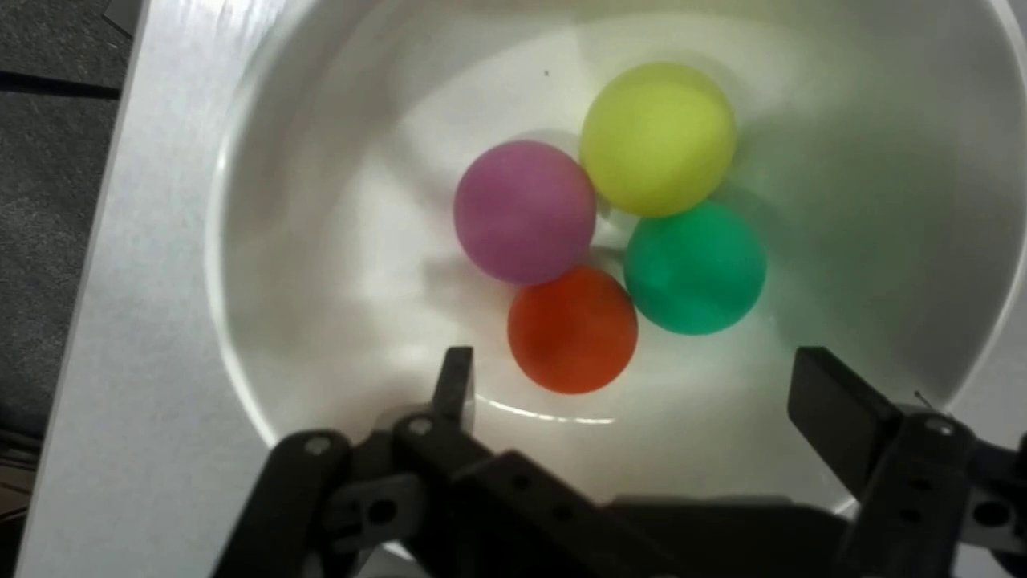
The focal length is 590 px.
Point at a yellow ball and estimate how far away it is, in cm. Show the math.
Pixel: (658, 133)
Endpoints: (634, 213), (683, 66)
Apparent span = √((683 - 634)² + (213 - 66)²) = 155 px
True span ≈ 4.2 cm
Distance = focal length · true span / apparent span = 590 · 4.2 / 155 = 16.0 cm
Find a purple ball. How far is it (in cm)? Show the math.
Pixel: (525, 193)
Endpoints: (525, 140), (525, 284)
Apparent span = 284 - 140 = 144 px
True span ≈ 4.3 cm
Distance = focal length · true span / apparent span = 590 · 4.3 / 144 = 17.6 cm
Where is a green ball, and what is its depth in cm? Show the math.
Pixel: (696, 259)
Endpoints: (628, 290), (763, 251)
Apparent span = √((763 - 628)² + (290 - 251)²) = 141 px
True span ≈ 4.1 cm
Distance = focal length · true span / apparent span = 590 · 4.1 / 141 = 17.2 cm
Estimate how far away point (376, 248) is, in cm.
18.2
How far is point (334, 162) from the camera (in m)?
0.148
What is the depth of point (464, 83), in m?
0.160
